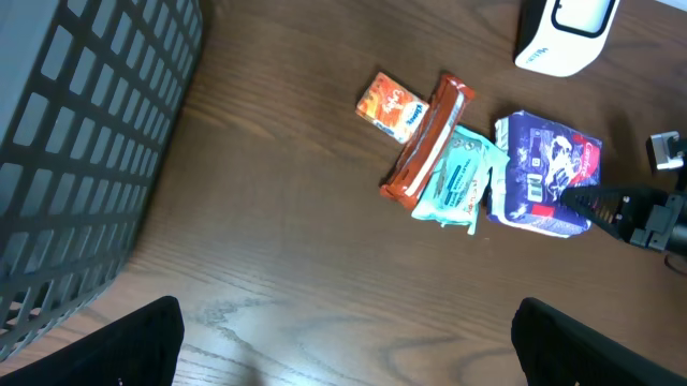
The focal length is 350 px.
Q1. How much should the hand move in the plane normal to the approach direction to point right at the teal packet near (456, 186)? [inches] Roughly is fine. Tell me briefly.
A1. Go 5 in right and 4 in down.

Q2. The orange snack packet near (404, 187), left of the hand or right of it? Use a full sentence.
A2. The lateral correction needed for the orange snack packet near (404, 187) is to the right.

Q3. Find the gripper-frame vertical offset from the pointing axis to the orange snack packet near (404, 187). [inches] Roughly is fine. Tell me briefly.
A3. You'd move 4 in down.

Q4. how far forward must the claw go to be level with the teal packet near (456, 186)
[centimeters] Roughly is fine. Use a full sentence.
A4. Moving straight along its axis, the tool tip reaches the level of the teal packet near (456, 186) after 30 cm.

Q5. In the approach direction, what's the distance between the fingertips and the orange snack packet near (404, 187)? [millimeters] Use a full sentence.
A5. The gripper's remaining advance to be level with the orange snack packet near (404, 187) is 305 mm.

